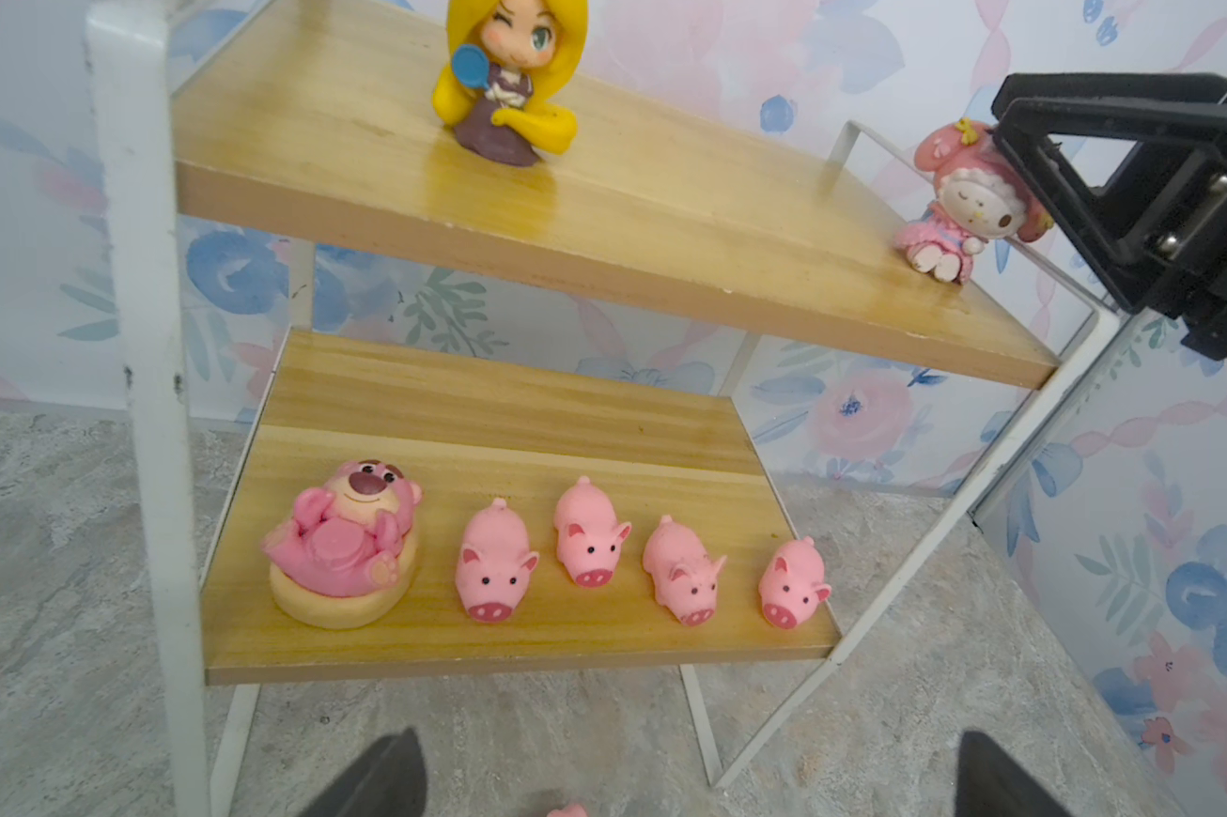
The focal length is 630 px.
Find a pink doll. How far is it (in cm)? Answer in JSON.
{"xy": [983, 208], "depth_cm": 24.9}
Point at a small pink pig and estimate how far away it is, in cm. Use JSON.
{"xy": [494, 567], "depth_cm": 26.3}
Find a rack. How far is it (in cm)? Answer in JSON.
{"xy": [689, 219], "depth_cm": 21.3}
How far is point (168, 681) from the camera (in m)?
0.21
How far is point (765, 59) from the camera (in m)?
0.48
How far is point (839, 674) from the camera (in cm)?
53.4
